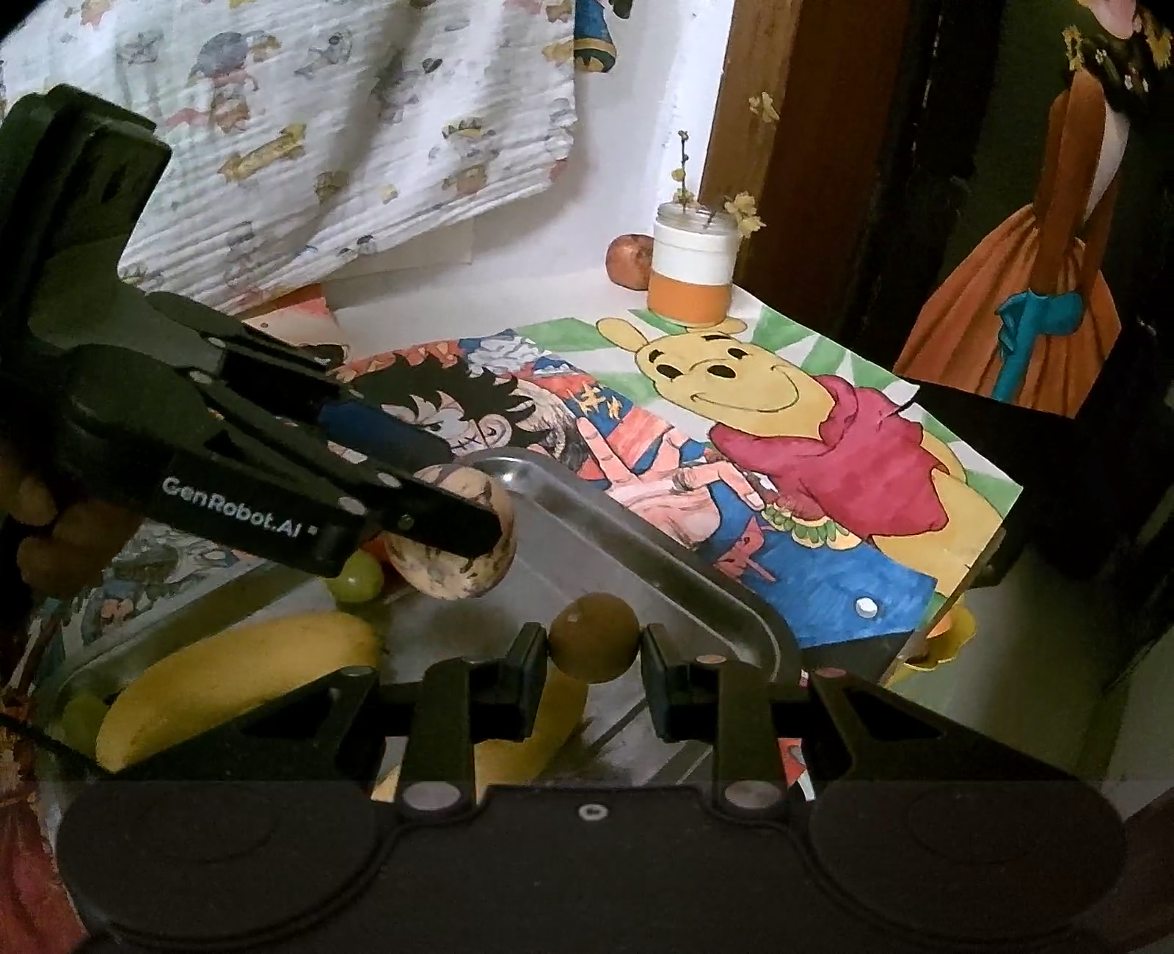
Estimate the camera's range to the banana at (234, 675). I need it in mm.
164 millimeters.

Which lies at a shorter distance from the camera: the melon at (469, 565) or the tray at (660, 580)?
The melon, it seems.

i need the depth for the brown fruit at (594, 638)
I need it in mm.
Looks like 141 millimeters.

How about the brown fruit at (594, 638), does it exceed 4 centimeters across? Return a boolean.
false

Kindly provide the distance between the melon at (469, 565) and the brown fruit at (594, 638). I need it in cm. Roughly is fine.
Around 7 centimeters, point to point.

